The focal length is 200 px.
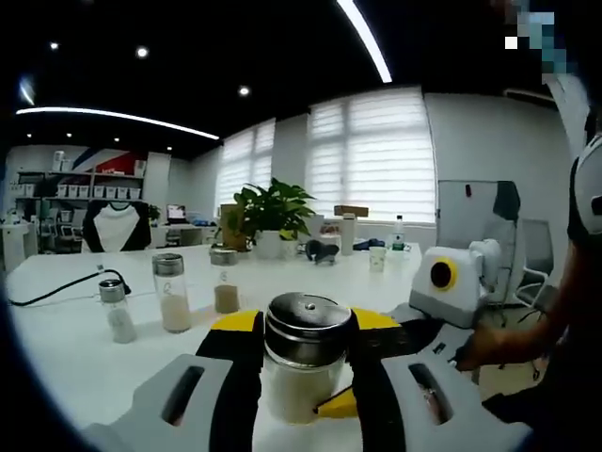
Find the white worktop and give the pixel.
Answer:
(66, 358)

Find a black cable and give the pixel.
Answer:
[67, 285]

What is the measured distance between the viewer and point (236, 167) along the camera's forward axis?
3.565 metres

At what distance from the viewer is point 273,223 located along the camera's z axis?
855mm

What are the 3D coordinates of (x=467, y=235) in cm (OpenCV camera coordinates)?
(149.1, 11.1, 140.0)

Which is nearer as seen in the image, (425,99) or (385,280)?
(385,280)

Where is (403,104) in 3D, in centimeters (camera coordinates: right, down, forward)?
(122.5, -151.7, 195.0)

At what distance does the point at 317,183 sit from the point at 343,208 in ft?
3.250

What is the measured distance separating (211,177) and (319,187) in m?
2.853

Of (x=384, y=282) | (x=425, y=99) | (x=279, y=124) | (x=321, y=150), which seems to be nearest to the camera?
(x=384, y=282)

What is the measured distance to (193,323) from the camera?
269mm

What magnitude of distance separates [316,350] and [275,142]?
10.748ft

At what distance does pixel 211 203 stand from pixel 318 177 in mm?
2683

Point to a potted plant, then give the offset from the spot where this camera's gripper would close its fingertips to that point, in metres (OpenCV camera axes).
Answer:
(273,215), offset (-0.144, -0.089, 0.719)

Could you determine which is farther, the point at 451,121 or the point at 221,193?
the point at 221,193

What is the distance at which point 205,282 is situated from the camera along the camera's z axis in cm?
48.9

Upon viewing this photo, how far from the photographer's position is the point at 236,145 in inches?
142.11

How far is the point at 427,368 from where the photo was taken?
43 millimetres

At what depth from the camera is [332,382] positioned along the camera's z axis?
0.085 m

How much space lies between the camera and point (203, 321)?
0.285 meters
